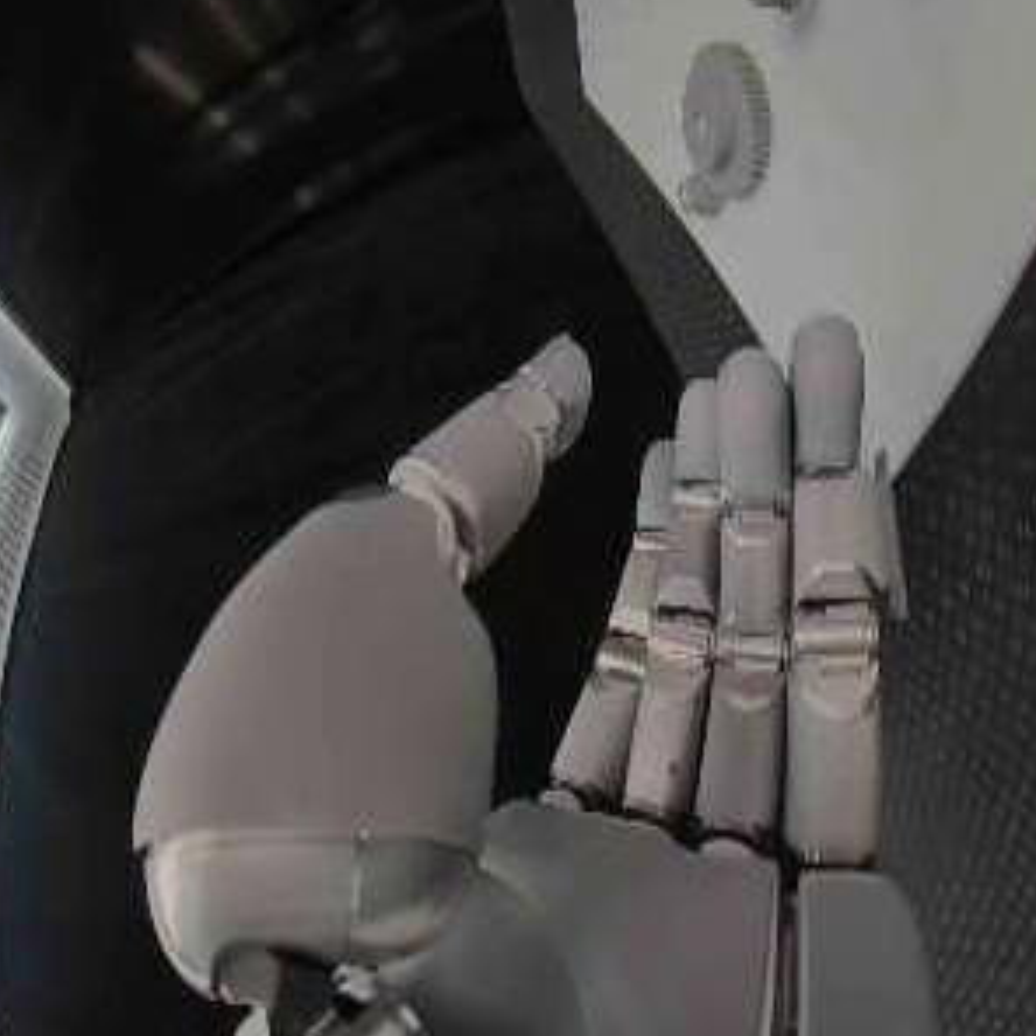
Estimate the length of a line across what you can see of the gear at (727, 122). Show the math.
Real size ≈ 6.3 cm
Opposite edges: (724, 205), (730, 44)
Size in pixels = √((730 - 724)² + (205 - 44)²) = 161 px
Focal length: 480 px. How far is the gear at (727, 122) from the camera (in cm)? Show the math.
Distance = focal length · real size / size in pixels = 480 · 6.3 / 161 = 18.8 cm
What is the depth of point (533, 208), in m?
1.183
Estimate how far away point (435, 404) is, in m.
1.021
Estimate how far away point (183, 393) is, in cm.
114.9
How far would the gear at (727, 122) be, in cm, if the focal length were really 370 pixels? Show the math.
Distance = focal length · real size / size in pixels = 370 · 6.3 / 161 = 14.5 cm
